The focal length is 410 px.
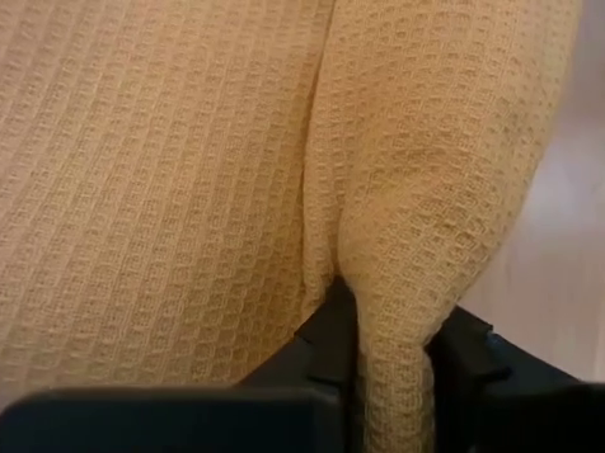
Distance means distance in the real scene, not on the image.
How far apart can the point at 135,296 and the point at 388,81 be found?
0.08 metres

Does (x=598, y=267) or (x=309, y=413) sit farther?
(x=598, y=267)

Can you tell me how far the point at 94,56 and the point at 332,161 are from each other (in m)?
0.06

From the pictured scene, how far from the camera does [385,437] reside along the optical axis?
74 mm

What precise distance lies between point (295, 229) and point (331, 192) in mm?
15

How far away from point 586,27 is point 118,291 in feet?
0.71

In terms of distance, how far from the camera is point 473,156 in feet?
0.26

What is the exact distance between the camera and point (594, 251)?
0.525 ft

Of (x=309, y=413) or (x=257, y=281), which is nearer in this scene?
(x=309, y=413)

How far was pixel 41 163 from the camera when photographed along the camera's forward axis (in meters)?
0.10

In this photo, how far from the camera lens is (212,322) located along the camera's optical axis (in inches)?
3.99

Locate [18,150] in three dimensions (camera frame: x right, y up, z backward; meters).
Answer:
(-0.061, 0.016, -0.093)

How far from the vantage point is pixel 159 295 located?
0.10m

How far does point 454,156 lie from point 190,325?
0.07 metres

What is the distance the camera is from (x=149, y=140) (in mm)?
104

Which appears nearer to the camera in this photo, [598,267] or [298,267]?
[298,267]

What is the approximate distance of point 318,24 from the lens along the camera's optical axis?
12.5 centimetres

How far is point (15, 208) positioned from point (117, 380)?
0.04 metres

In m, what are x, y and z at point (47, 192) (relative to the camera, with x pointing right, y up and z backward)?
(-0.055, 0.007, -0.094)

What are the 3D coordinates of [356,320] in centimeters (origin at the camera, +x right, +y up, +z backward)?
(1.1, -1.9, -8.1)

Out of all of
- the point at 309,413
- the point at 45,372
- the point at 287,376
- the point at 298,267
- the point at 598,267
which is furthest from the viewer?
the point at 598,267

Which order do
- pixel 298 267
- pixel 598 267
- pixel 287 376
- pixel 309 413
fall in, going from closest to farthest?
pixel 309 413, pixel 287 376, pixel 298 267, pixel 598 267

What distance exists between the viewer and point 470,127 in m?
0.08
